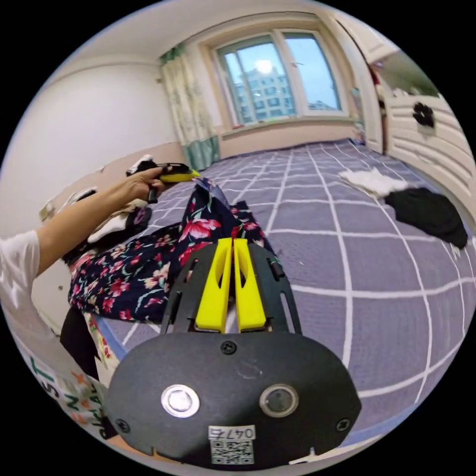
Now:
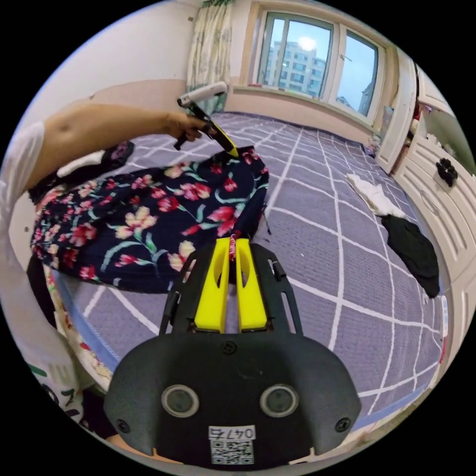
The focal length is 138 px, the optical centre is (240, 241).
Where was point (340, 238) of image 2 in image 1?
[341, 235]
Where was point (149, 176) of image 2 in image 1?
[168, 235]
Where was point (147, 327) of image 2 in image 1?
hidden
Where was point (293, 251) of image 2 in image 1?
[292, 261]
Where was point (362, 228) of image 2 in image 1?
[364, 217]
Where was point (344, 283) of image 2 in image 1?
[352, 275]
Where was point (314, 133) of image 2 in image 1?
[303, 149]
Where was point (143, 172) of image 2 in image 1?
[162, 232]
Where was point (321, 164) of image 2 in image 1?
[313, 176]
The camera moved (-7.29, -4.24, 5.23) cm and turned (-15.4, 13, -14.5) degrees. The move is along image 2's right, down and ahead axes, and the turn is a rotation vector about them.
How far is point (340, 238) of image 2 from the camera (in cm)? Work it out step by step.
In image 1: (341, 235)
Lens distortion: too large to triangulate
Depth ≈ 34.0 cm
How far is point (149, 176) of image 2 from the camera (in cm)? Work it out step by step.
In image 1: (168, 235)
Lens distortion: too large to triangulate
Depth ≈ 40.0 cm
